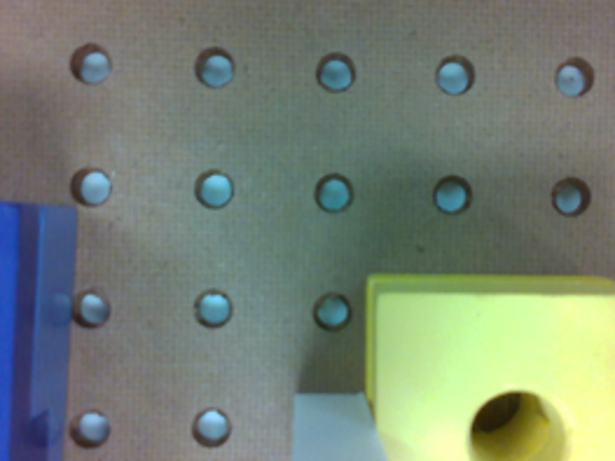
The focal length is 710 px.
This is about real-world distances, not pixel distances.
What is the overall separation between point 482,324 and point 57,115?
96 millimetres

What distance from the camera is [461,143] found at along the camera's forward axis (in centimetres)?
15.2

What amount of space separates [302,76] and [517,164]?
0.162 ft

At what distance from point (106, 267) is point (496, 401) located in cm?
8.5

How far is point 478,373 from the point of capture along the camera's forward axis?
0.117m

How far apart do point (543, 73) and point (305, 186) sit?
56mm

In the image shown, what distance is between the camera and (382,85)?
0.497ft

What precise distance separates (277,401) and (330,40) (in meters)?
0.077

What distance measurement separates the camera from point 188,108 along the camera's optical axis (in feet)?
0.496

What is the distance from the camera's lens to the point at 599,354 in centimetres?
11.7

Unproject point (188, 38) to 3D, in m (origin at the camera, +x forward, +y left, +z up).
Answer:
(0.151, 0.025, 0.040)

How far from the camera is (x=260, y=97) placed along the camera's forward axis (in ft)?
0.496

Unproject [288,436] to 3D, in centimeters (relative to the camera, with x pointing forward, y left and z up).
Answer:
(15.3, 0.4, -4.4)

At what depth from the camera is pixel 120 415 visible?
15.3 cm

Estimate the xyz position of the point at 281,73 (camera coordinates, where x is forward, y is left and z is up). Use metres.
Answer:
(0.151, 0.005, 0.033)

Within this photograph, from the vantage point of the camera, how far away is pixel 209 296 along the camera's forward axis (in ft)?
0.504

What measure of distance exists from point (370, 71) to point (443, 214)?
0.034m

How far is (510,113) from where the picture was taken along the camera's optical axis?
15.2 centimetres
